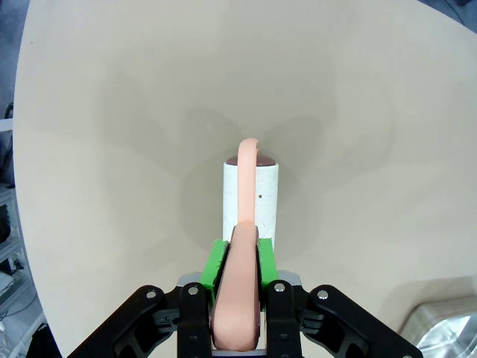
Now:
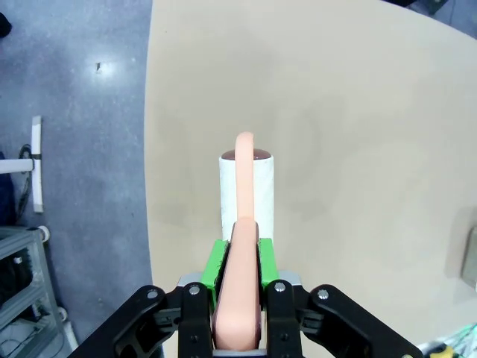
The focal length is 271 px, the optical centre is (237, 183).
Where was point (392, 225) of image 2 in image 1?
hidden
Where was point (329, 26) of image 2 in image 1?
[221, 12]
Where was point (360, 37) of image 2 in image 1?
[273, 27]
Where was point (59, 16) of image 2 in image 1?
out of view
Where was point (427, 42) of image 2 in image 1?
[407, 40]
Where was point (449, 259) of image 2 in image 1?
hidden
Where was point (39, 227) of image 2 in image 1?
hidden
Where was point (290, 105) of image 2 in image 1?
[141, 134]
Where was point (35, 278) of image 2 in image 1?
[12, 233]
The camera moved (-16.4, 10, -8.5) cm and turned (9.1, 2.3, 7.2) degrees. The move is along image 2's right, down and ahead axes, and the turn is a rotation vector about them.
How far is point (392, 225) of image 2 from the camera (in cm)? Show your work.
In image 1: hidden, so can't triangulate
Estimated depth ≈ 34.0 cm
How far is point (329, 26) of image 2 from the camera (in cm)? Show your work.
In image 1: (221, 12)
Lens distortion: too large to triangulate
Estimated depth ≈ 31.2 cm
